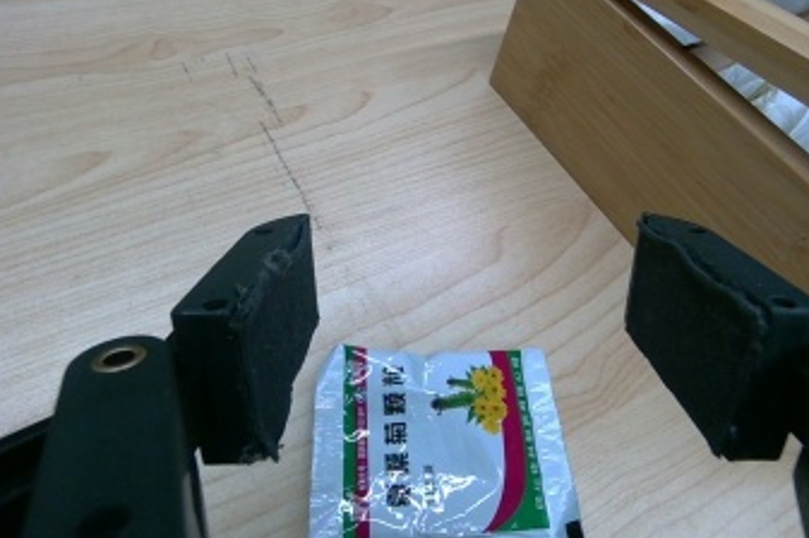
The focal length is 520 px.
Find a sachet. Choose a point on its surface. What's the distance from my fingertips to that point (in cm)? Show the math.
Where the fingertips would meet: at (485, 273), depth ≈ 11.2 cm
Sachet: at (440, 455), depth ≈ 15.9 cm
Ahead = object depth − fingertip depth = 15.9 − 11.2 = 4.7 cm
Right of the fingertips ≈ -1.0 cm
Down from the fingertips ≈ 5.6 cm
Straight-line distance = √(ahead² + right² + down²) = √(4.7² + (-1.0)² + 5.6²) = 7.4 cm
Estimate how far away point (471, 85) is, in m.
0.27
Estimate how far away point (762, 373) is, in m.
0.07
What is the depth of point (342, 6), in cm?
28.8
